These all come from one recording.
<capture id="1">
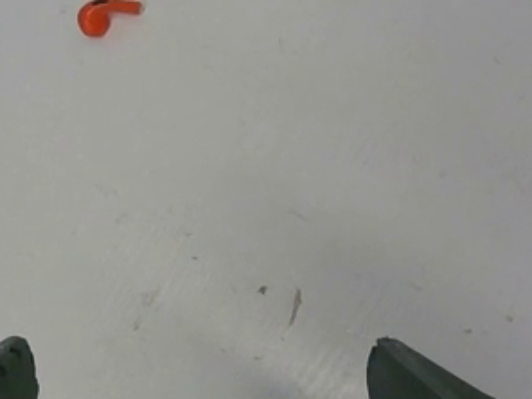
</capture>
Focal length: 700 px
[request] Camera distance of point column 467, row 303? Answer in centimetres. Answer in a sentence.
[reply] The z-distance from the camera to point column 467, row 303 is 28.7cm.
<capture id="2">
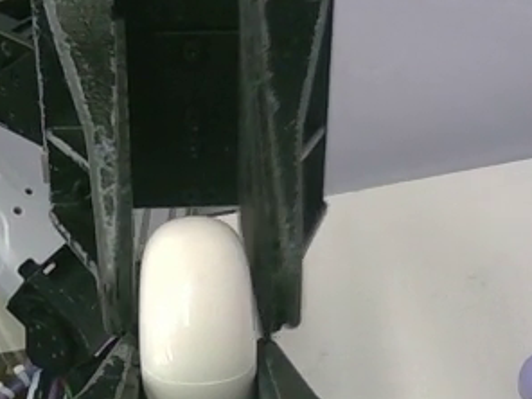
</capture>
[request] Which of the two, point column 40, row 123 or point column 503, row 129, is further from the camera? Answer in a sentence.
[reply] Looking at point column 40, row 123 and point column 503, row 129, the one further back is point column 503, row 129.
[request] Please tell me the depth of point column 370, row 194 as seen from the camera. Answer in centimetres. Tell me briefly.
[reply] Point column 370, row 194 is at a depth of 70.7cm.
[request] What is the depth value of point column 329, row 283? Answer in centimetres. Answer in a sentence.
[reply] Looking through the camera, point column 329, row 283 is about 60.7cm away.
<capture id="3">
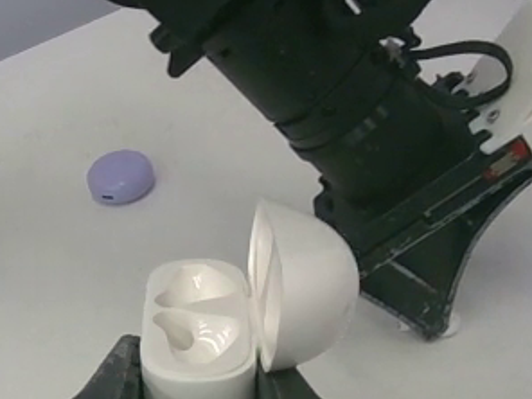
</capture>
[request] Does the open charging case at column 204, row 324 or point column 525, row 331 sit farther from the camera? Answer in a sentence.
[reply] Between the open charging case at column 204, row 324 and point column 525, row 331, the more distant from the lens is point column 525, row 331.
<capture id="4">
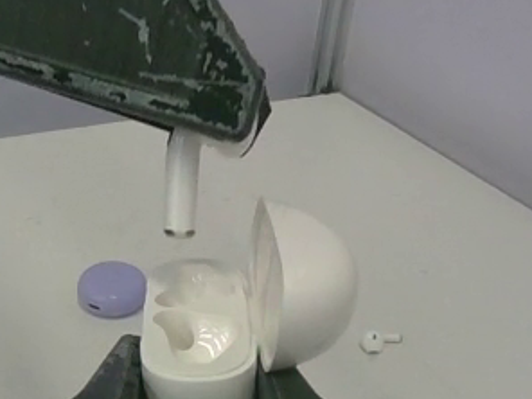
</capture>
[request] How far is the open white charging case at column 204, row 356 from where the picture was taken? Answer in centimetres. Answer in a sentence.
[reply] Relative to the camera, the open white charging case at column 204, row 356 sits at a depth of 11.8cm.
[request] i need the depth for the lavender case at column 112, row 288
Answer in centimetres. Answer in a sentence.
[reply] The distance from the camera to the lavender case at column 112, row 288 is 47.8cm.
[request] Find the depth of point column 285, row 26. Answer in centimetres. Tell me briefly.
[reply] From the lens, point column 285, row 26 is about 91.7cm away.
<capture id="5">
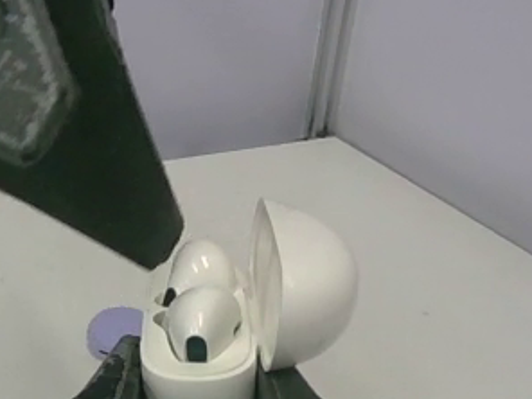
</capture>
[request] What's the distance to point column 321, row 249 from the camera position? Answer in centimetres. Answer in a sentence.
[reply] In this image, the depth of point column 321, row 249 is roughly 12.3cm.
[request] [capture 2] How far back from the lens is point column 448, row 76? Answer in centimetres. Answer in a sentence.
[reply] In camera coordinates, point column 448, row 76 has a depth of 74.5cm.
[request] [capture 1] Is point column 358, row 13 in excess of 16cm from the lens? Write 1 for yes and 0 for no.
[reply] 1
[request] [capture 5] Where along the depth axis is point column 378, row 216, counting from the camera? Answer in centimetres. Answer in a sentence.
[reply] In camera coordinates, point column 378, row 216 has a depth of 74.5cm.
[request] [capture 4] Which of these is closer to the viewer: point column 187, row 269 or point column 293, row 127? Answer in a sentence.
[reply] Comparing point column 187, row 269 with point column 293, row 127, the nearer to the camera is point column 187, row 269.
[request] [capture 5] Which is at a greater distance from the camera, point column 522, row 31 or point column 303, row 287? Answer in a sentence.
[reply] Of the two, point column 522, row 31 and point column 303, row 287, the farther is point column 522, row 31.
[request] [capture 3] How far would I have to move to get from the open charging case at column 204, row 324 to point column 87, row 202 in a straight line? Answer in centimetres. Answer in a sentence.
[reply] Measured point to point, the open charging case at column 204, row 324 and point column 87, row 202 are 40.7cm apart.
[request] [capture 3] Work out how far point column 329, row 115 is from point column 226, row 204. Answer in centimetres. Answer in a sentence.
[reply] The distance separating point column 329, row 115 and point column 226, row 204 is roughly 21.8cm.
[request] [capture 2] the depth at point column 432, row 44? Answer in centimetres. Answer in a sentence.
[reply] Along the camera's viewing axis, point column 432, row 44 is 72.6cm out.
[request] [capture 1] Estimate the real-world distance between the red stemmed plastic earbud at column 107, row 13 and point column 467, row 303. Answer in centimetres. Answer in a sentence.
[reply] The distance separating the red stemmed plastic earbud at column 107, row 13 and point column 467, row 303 is roughly 22.3cm.
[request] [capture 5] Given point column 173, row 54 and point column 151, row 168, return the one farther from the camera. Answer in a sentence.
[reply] Ranking point column 173, row 54 and point column 151, row 168 by depth, the farther comes out as point column 173, row 54.
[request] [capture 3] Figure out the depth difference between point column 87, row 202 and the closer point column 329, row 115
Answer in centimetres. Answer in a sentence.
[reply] With point column 329, row 115 set to zero depth, point column 87, row 202 sits at 22.5cm.
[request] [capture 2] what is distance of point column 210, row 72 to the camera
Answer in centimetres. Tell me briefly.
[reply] Point column 210, row 72 is at a depth of 19.1cm.
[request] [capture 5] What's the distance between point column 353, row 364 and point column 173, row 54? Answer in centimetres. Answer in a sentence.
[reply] A string stretched from point column 353, row 364 to point column 173, row 54 would measure 46.8cm.
